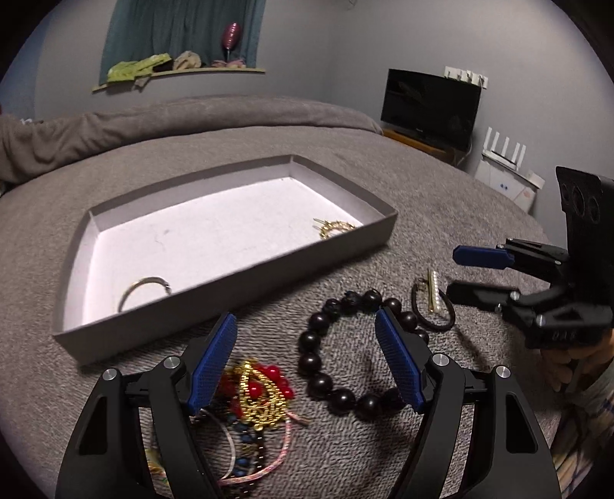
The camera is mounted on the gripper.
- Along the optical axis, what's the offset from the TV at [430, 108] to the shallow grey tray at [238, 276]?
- about -102.1 cm
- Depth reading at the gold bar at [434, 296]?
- about 16.9 cm
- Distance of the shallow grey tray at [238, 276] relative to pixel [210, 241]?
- about 9.6 cm
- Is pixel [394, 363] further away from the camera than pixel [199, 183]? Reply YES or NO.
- NO
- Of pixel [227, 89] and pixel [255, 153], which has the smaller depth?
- pixel [255, 153]
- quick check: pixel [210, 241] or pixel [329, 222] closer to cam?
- pixel [210, 241]
